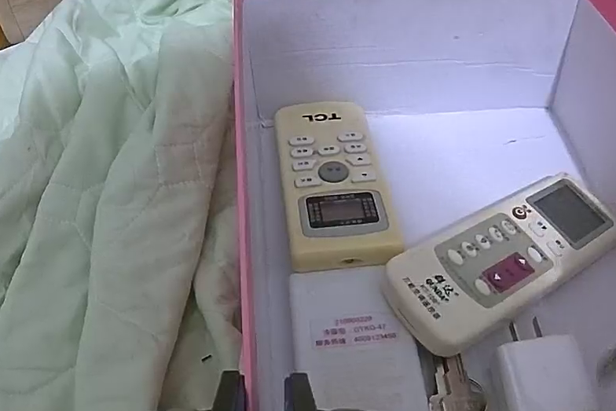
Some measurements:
Hey, how wide's the cream TCL remote seen at 335,192? (in centimetres)
=> 5.3 centimeters
Let me know the depth of the pink box. (in centimetres)
=> 32.6 centimeters
Length of the straight line joining the cream TCL remote seen at 335,192 and the pink box seen at 493,75? (in centimetres)
=> 13.3 centimeters
